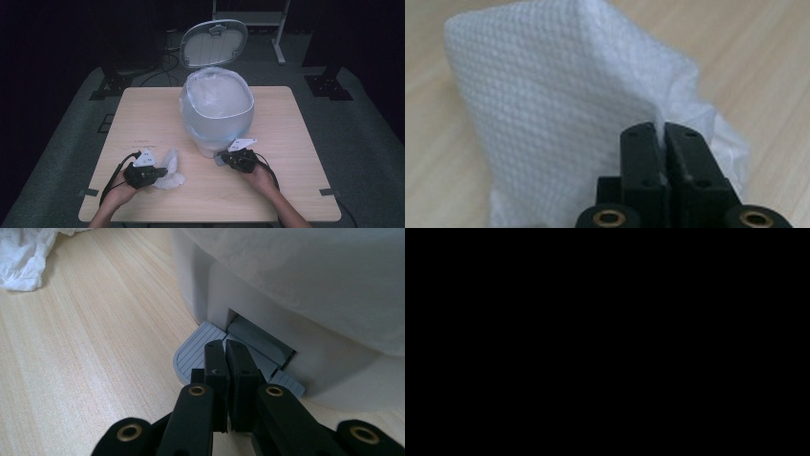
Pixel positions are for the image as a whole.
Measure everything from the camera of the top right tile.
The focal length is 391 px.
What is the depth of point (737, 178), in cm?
16.6
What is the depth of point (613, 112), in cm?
12.5
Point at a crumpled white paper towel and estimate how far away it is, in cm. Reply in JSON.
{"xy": [556, 94], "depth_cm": 13.6}
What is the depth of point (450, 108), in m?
0.186
